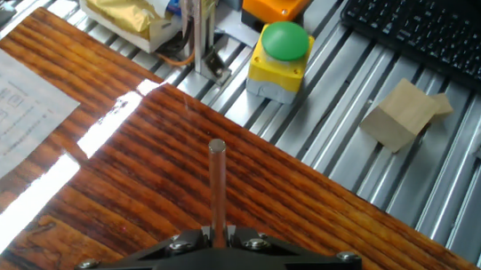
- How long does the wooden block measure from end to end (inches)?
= 3.2
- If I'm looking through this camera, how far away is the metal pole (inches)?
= 18.6
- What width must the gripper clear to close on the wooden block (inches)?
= 2.1
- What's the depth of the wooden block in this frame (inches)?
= 19.6
